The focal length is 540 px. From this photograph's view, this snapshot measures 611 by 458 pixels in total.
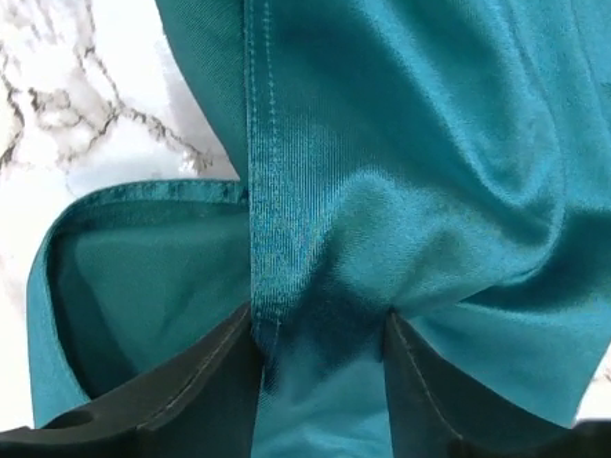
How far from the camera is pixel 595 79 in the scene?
0.189 metres

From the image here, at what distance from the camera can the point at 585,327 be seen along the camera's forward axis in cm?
16.5

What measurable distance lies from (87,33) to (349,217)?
0.108 m

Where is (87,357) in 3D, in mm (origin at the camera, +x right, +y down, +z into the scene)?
(-77, 46, 195)

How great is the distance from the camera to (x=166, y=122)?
0.614 feet

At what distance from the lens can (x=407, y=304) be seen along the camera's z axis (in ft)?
0.493

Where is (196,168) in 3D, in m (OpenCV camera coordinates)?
(-0.037, -0.020, 0.191)

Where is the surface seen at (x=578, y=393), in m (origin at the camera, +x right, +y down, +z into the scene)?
(0.093, 0.056, 0.175)

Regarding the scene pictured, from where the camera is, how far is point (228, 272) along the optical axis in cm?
19.4

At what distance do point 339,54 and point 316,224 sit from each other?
48mm

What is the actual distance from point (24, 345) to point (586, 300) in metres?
0.197

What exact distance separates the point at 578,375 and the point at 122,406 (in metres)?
0.150

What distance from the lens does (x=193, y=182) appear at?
0.621ft

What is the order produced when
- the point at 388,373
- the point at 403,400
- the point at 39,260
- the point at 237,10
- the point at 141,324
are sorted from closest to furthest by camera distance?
1. the point at 403,400
2. the point at 388,373
3. the point at 237,10
4. the point at 39,260
5. the point at 141,324

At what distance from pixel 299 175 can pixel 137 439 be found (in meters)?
0.084

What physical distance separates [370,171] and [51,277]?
11.4cm

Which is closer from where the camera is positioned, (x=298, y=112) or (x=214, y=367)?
(x=214, y=367)

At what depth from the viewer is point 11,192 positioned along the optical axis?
0.619ft

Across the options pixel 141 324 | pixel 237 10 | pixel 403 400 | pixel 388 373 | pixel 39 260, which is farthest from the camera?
pixel 141 324

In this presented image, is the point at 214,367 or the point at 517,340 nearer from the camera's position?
the point at 214,367

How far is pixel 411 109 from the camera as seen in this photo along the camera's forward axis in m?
0.151

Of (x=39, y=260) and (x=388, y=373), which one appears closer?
(x=388, y=373)

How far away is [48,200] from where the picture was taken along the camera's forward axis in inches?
7.48
